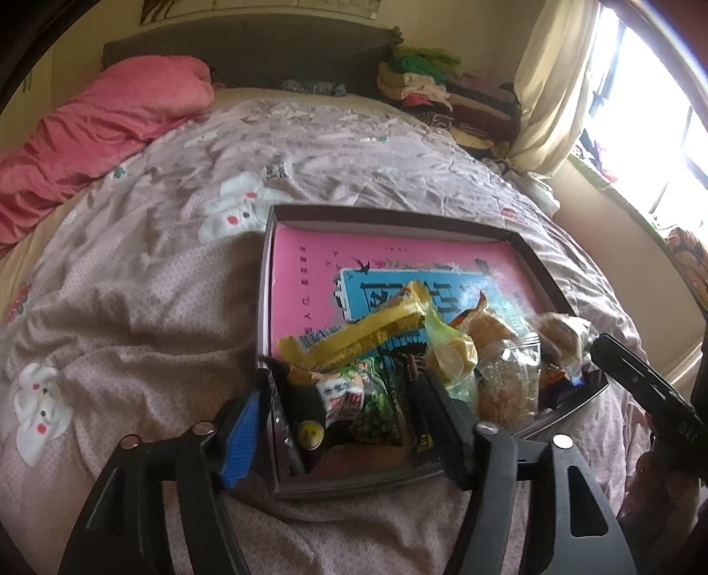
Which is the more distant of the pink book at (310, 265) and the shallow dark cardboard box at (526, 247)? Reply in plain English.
Probably the shallow dark cardboard box.
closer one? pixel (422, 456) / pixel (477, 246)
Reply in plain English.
It looks like pixel (422, 456) is nearer.
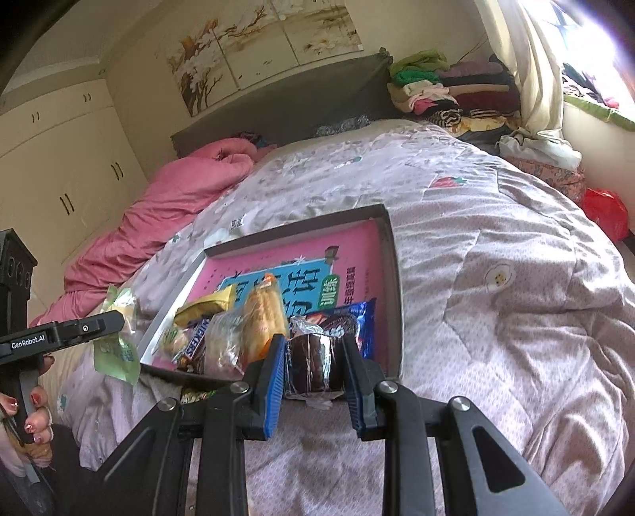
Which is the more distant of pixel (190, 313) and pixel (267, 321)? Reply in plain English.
Probably pixel (190, 313).
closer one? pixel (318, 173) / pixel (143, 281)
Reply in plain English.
It looks like pixel (143, 281) is nearer.
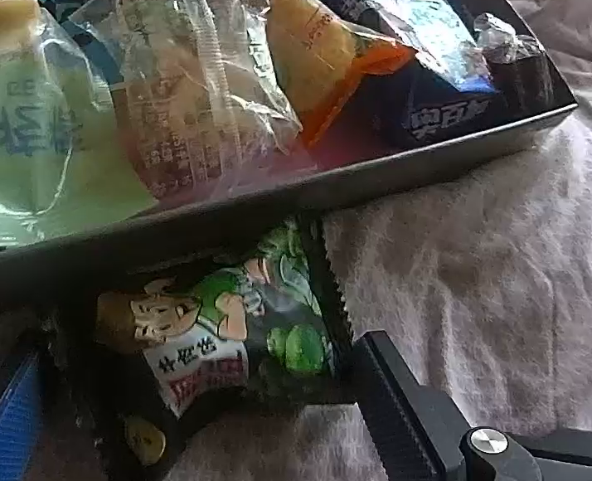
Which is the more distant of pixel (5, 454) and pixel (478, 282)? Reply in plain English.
Probably pixel (478, 282).
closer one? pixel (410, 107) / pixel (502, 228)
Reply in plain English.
It looks like pixel (410, 107) is nearer.
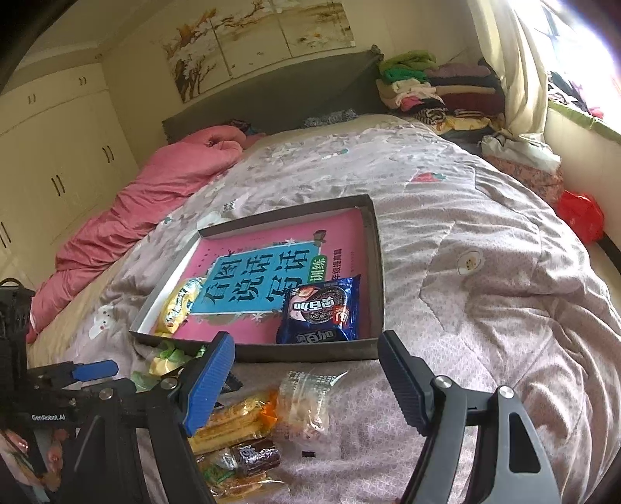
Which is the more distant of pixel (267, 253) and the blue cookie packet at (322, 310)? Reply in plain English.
Probably pixel (267, 253).
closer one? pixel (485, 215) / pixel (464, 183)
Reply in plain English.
It looks like pixel (485, 215) is nearer.
